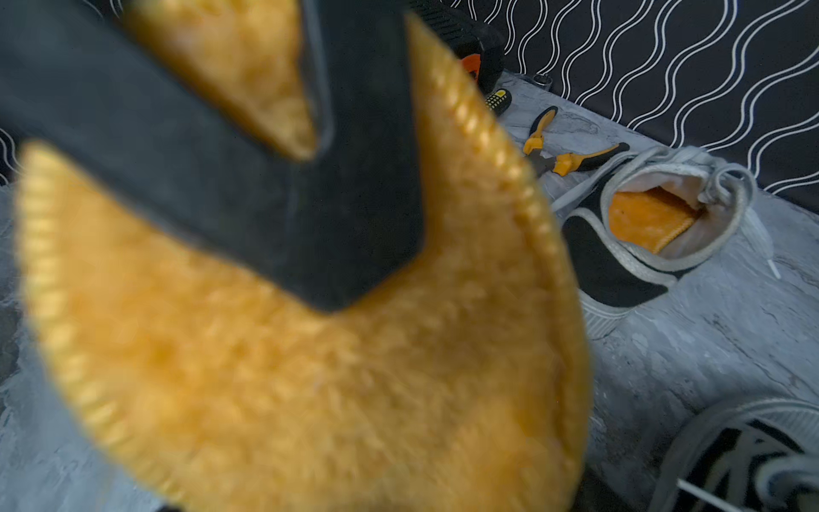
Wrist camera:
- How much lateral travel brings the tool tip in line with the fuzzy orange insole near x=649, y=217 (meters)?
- Roughly 0.207 m to the right for the fuzzy orange insole near x=649, y=217.
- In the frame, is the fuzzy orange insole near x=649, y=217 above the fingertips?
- Yes.
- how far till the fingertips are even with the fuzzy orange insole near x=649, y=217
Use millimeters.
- 161 mm or so.
